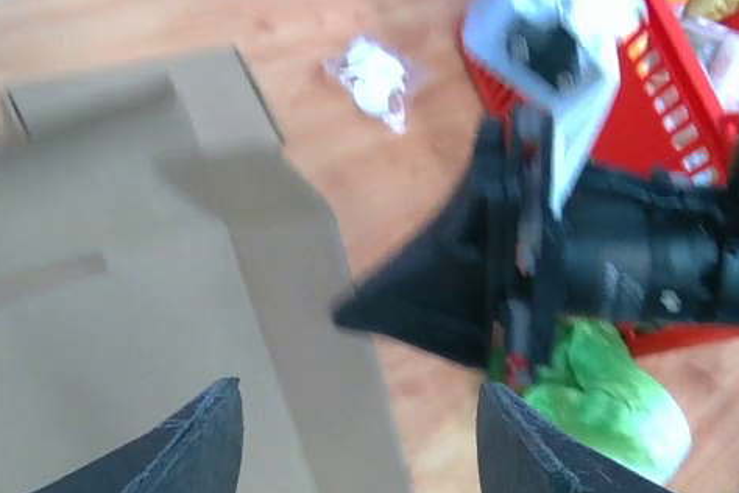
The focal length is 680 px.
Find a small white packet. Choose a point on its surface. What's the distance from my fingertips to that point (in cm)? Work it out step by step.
Where the fingertips would meet: pixel (358, 394), depth ≈ 14.9 cm
Small white packet: pixel (378, 75), depth ≈ 63.7 cm
Forward = object depth - fingertip depth = 63.7 - 14.9 = 48.8 cm
Right of the fingertips ≈ 1.4 cm
Down from the fingertips ≈ -24.4 cm
Distance = √(forward² + right² + down²) = √(48.8² + 1.4² + (-24.4)²) = 54.6 cm
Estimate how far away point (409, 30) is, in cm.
69.2
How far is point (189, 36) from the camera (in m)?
0.59
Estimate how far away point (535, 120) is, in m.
0.25
